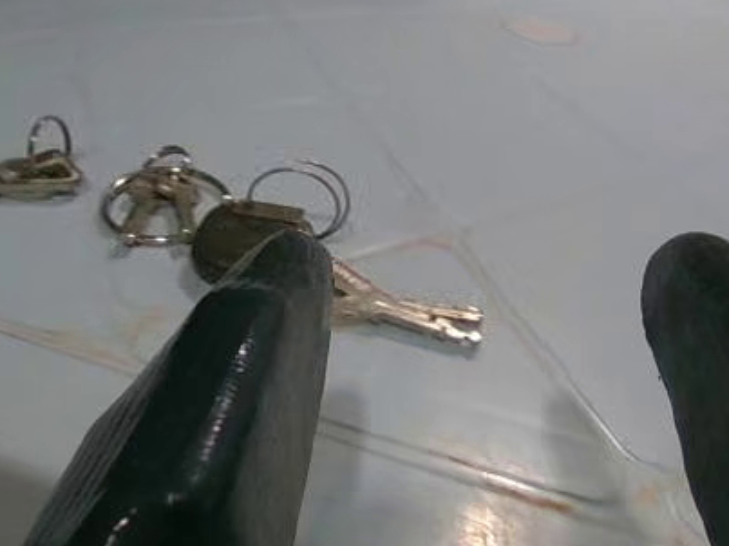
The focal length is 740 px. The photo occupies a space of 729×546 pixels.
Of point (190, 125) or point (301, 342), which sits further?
point (190, 125)

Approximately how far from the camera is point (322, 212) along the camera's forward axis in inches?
9.86

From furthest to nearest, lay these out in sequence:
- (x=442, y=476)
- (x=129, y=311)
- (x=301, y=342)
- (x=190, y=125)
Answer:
(x=190, y=125), (x=129, y=311), (x=442, y=476), (x=301, y=342)

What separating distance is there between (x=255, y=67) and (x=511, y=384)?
0.228 m

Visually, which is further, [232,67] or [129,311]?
[232,67]

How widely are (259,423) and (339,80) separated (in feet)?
1.001

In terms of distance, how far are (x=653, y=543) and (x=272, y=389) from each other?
0.118 m

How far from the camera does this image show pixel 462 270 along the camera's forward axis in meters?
0.230

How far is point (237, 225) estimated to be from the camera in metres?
0.223

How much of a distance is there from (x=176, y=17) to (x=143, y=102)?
12.1 cm

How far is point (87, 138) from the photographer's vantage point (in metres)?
0.279

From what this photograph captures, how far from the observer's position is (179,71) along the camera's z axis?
1.125 ft

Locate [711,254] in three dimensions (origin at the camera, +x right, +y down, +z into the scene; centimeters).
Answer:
(4.4, -0.2, 8.9)

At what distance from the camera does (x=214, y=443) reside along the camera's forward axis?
0.206 ft

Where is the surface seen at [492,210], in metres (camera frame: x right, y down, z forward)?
(0.046, -0.023, 0.261)

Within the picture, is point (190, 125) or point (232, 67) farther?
point (232, 67)

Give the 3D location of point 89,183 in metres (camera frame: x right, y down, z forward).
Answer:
(-0.091, -0.030, 0.254)

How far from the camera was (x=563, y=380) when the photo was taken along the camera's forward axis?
193mm

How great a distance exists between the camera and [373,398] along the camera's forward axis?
18.3 centimetres

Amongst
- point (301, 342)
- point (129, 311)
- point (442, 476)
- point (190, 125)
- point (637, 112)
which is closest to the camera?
point (301, 342)

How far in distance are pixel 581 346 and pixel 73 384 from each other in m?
0.130

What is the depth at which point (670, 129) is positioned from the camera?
0.339 metres

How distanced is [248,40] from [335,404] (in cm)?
26.3
